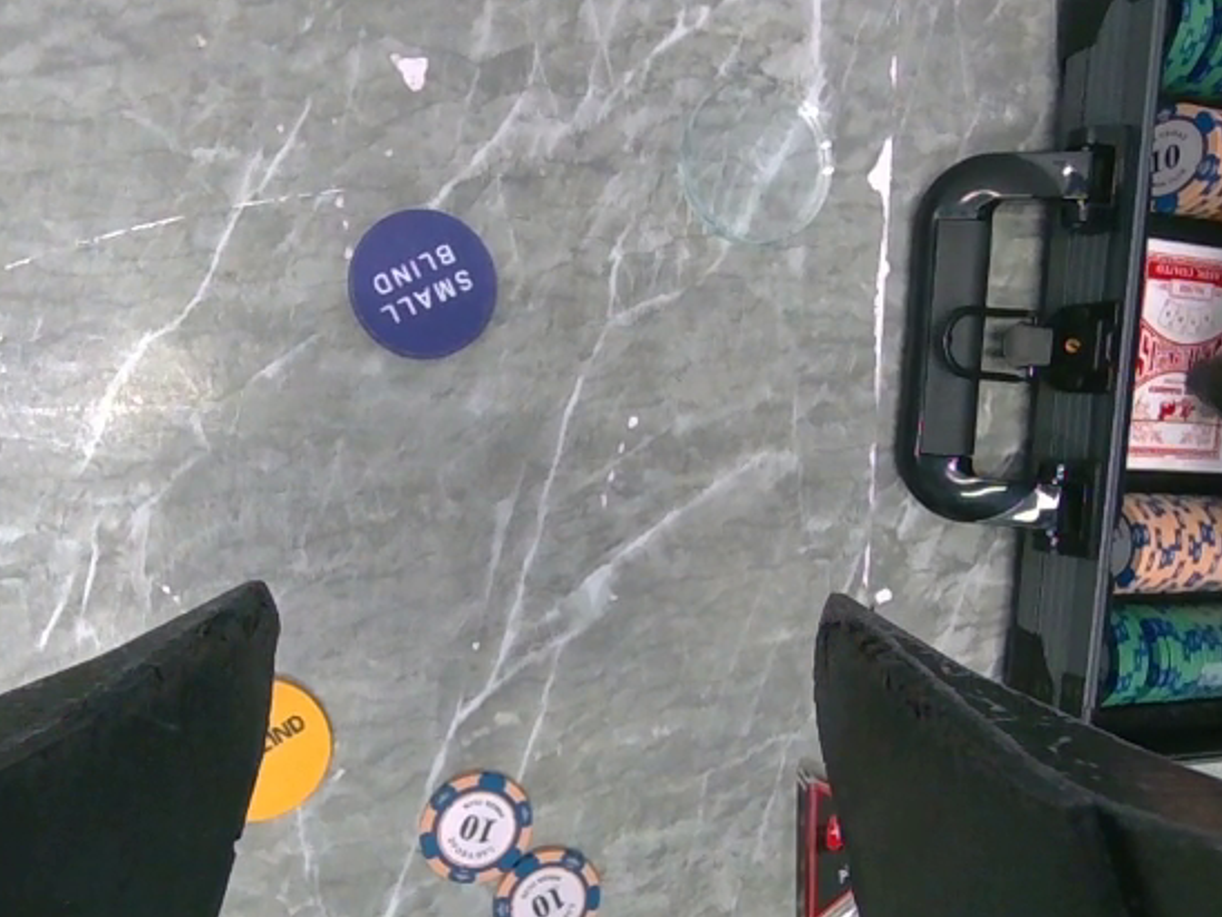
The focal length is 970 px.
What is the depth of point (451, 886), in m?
0.340
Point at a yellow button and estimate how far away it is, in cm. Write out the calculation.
Location: (293, 766)
Edges: (283, 815), (308, 692)
Size in the image = sqrt((308 - 283)^2 + (815 - 692)^2) = 126 px
Physical size ≈ 4.2 cm
Distance = focal length * physical size / size in the image = 970 * 4.2 / 126 = 32.3 cm
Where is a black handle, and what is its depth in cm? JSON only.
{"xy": [1062, 175], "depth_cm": 34.4}
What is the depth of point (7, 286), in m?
0.279
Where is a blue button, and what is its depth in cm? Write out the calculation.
Location: (418, 264)
Edges: (369, 230), (476, 338)
Size in the image = sqrt((476 - 369)^2 + (338 - 230)^2) = 152 px
Physical size ≈ 4.8 cm
Distance = focal length * physical size / size in the image = 970 * 4.8 / 152 = 30.6 cm
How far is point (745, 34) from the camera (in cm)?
34.1
